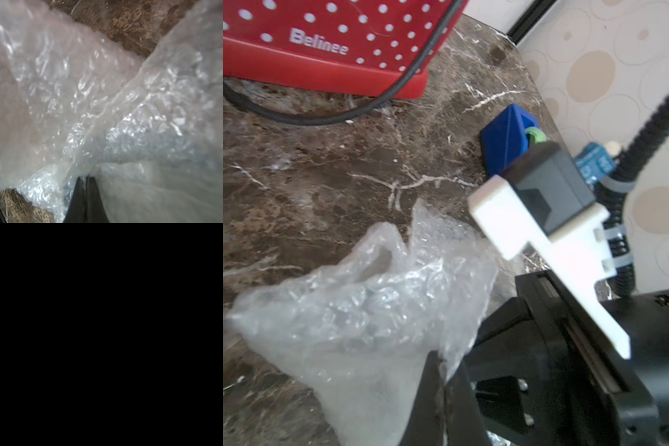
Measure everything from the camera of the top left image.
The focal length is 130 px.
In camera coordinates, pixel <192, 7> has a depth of 116mm.
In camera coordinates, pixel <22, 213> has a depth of 204mm.
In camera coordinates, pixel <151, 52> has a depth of 127mm.
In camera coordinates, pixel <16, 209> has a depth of 213mm.
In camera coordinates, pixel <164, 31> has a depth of 123mm.
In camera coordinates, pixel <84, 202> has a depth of 68mm.
